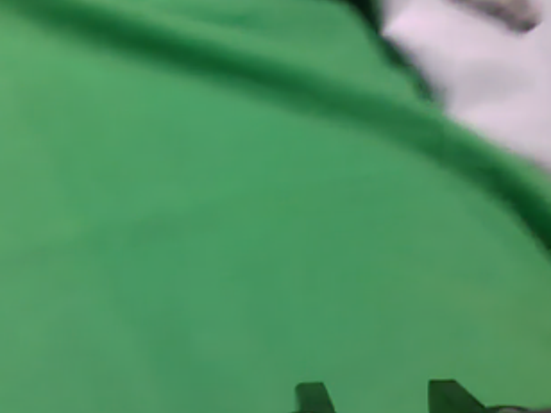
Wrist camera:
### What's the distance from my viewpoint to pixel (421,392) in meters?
0.317 metres

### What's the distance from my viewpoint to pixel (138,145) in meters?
0.284 metres

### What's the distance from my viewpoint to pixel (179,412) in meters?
0.258 metres

